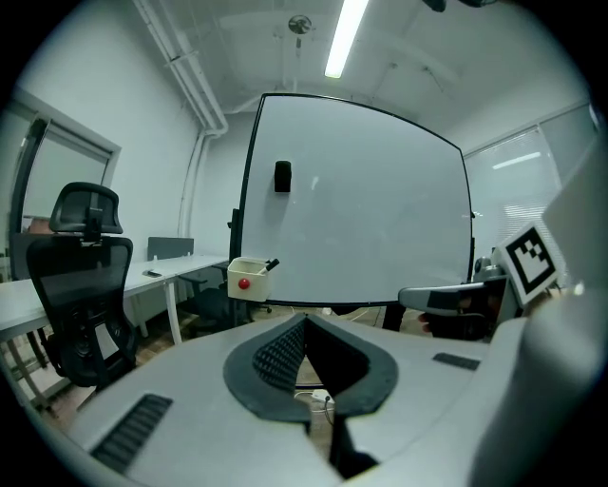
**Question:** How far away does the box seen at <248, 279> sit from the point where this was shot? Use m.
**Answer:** 0.376 metres

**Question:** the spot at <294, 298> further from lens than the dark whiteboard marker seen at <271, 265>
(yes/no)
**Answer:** Yes

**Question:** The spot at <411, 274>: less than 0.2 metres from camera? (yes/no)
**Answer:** No

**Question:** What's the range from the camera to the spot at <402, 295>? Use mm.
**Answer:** 158 millimetres

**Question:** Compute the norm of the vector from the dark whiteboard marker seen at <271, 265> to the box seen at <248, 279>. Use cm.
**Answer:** 7.5 centimetres

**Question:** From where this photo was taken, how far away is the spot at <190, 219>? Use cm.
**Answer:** 188.3 centimetres

